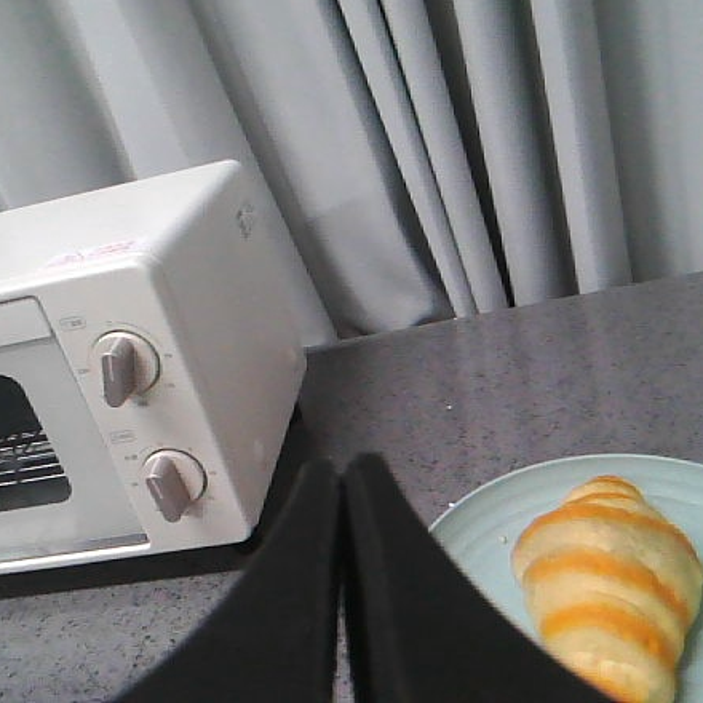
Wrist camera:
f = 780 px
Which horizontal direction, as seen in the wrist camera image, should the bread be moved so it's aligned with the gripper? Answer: left
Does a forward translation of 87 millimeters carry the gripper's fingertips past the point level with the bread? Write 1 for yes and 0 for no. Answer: 0
